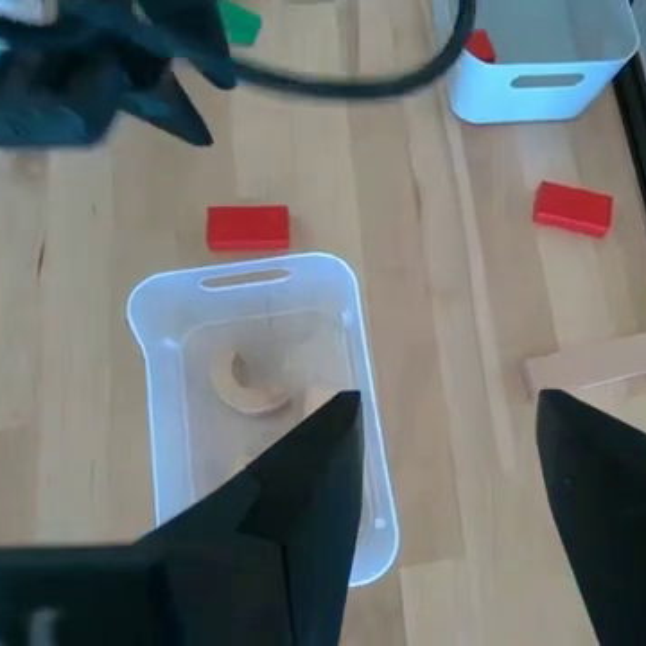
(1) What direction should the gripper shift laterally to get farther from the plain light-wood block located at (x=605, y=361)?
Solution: Left.
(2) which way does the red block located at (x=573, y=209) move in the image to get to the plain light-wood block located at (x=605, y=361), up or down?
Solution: Down.
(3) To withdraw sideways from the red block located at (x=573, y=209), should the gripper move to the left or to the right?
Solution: Left.
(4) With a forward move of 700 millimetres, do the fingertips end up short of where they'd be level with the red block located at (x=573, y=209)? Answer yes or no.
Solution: No.
